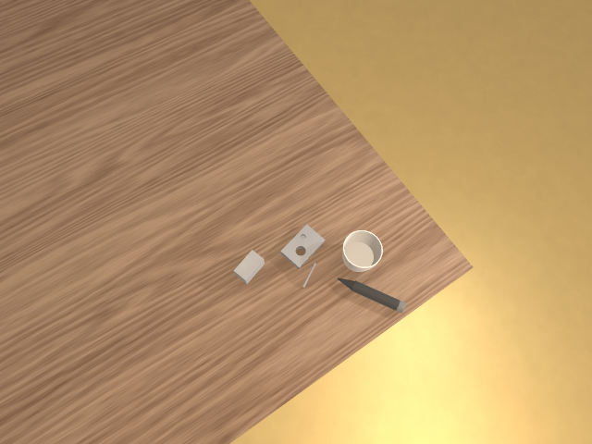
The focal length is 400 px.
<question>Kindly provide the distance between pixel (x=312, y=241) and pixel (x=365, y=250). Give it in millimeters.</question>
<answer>87mm</answer>
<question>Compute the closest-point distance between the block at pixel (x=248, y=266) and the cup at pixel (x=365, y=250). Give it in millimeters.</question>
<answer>120mm</answer>
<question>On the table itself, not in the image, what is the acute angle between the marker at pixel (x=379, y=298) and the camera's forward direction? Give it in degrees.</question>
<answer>70 deg</answer>
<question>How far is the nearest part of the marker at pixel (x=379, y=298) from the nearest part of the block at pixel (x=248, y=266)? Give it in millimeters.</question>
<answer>116mm</answer>
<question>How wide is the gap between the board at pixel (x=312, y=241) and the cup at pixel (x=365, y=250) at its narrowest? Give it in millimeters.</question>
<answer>32mm</answer>
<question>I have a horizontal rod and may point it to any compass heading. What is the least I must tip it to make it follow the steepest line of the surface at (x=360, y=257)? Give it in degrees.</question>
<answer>0 deg</answer>
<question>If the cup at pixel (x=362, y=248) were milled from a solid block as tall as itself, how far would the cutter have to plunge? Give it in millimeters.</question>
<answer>38mm</answer>
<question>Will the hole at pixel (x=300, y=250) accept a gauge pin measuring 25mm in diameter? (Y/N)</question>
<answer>N</answer>
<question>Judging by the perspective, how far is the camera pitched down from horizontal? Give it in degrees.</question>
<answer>68 deg</answer>
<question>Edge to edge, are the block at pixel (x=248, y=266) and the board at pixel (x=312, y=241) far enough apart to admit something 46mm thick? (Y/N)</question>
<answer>N</answer>
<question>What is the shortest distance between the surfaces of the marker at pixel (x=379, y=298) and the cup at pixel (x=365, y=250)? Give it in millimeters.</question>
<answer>14mm</answer>
